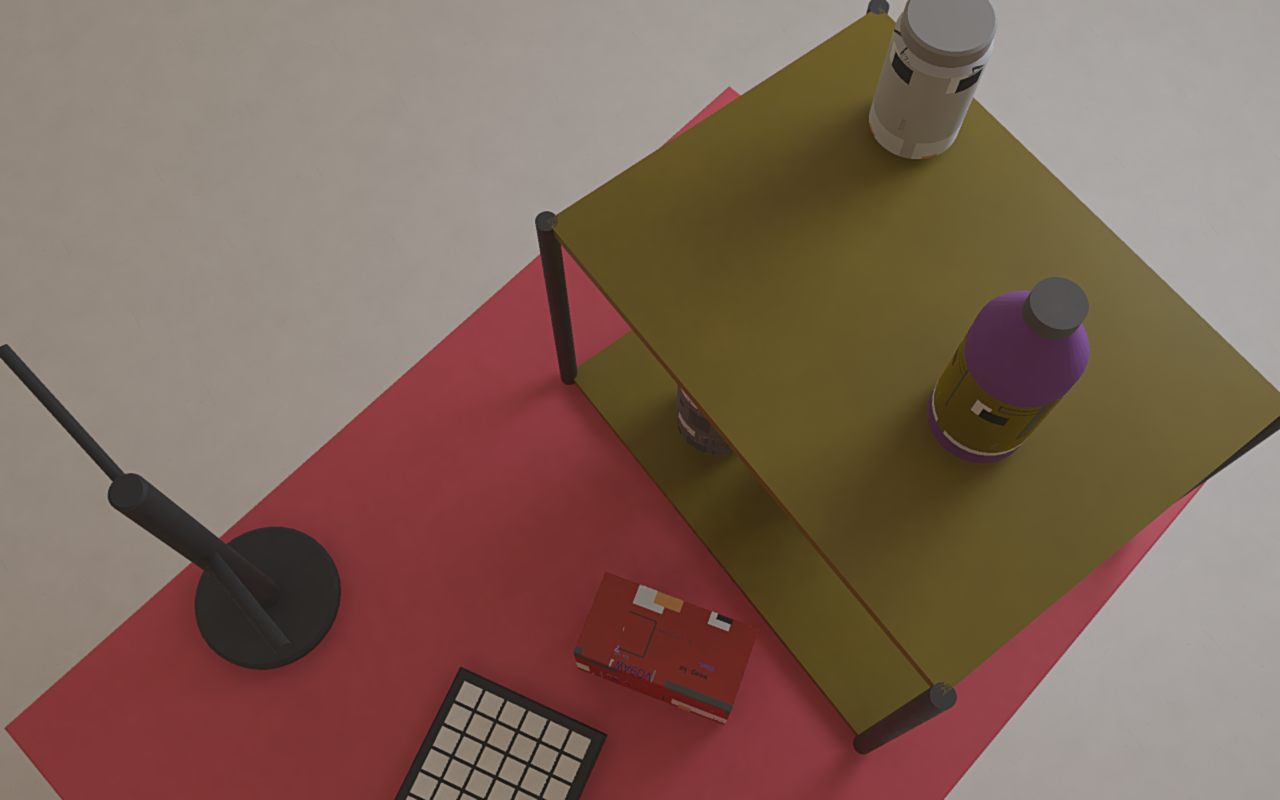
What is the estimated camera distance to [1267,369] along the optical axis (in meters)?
2.086

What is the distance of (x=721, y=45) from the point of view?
235.1 centimetres

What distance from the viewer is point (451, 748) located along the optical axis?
0.923 m

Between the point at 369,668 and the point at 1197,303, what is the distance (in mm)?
1743

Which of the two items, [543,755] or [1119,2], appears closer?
[543,755]

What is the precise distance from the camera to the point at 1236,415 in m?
0.752

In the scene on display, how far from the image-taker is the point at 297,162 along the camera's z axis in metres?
2.252

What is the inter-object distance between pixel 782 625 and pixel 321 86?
1.736 meters

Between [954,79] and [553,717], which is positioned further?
[553,717]

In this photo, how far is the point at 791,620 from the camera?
0.967m

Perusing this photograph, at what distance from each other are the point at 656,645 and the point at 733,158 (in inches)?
14.34

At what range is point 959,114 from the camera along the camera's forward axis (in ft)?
2.559

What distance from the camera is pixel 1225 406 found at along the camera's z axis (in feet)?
2.475

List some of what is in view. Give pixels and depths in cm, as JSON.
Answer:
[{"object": "bottle", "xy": [1010, 370], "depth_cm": 63.3}, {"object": "box", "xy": [665, 648], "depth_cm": 89.2}]

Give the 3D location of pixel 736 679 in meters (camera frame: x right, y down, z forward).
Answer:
(0.072, 0.209, 0.883)

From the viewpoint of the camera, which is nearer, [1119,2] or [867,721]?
[867,721]

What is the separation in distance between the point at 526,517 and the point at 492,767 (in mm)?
208

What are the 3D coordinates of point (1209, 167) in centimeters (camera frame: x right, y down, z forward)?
(108.1, -44.1, 224.3)
